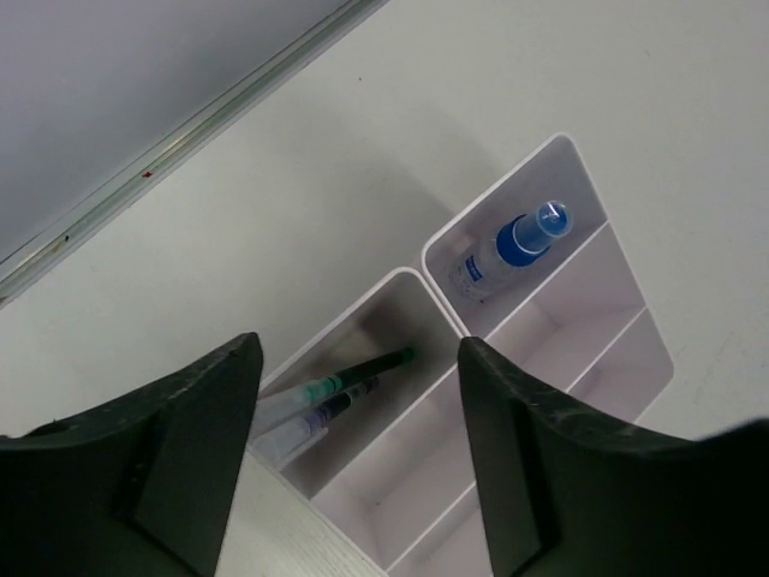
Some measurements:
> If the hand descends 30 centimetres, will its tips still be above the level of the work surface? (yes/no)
no
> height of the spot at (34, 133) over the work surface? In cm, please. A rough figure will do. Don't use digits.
four centimetres
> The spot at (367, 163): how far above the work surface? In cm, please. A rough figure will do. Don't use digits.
zero centimetres
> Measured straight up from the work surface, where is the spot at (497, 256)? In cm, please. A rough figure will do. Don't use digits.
nine centimetres
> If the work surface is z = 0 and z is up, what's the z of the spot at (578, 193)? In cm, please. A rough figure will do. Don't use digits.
eleven centimetres
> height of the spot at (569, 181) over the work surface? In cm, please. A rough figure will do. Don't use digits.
twelve centimetres
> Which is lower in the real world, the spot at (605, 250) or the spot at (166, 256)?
the spot at (166, 256)
